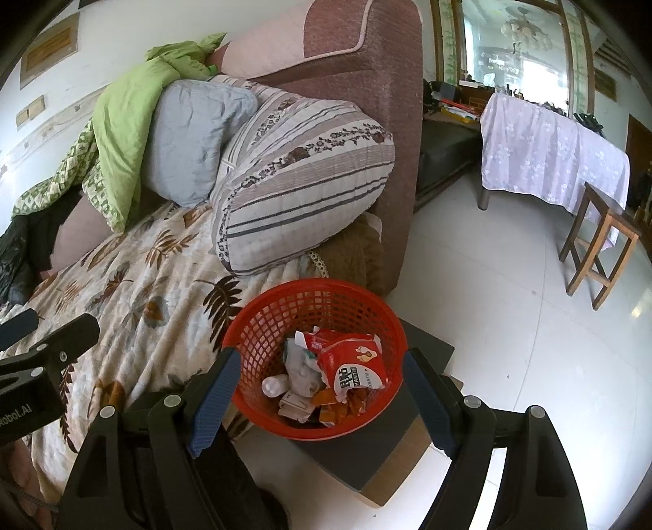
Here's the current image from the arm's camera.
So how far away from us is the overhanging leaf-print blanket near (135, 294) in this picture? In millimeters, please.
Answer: Approx. 361mm
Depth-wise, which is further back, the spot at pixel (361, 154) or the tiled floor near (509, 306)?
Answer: The tiled floor near (509, 306)
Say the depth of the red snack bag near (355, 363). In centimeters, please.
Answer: Approx. 25.8cm
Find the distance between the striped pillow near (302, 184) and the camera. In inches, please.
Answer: Approx. 11.9in
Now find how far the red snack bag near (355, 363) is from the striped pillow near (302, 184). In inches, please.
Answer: Approx. 8.8in
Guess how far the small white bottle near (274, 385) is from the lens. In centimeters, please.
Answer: Approx. 32.1cm
